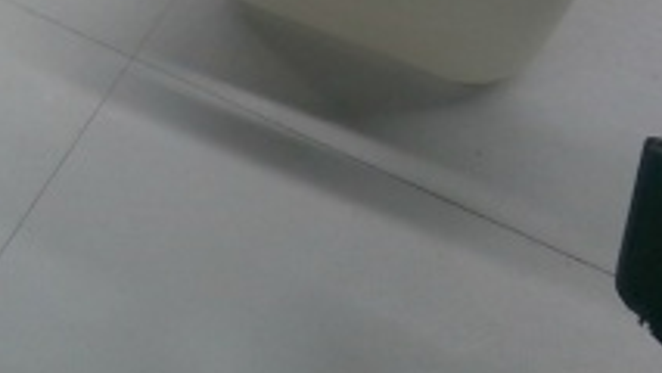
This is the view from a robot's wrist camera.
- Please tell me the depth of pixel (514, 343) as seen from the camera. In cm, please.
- 16.1 cm
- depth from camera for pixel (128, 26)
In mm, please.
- 184 mm
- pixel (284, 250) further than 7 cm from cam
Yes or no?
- yes
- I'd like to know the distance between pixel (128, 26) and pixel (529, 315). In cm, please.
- 12.7 cm
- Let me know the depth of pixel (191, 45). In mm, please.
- 183 mm
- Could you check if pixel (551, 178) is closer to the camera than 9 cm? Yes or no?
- no
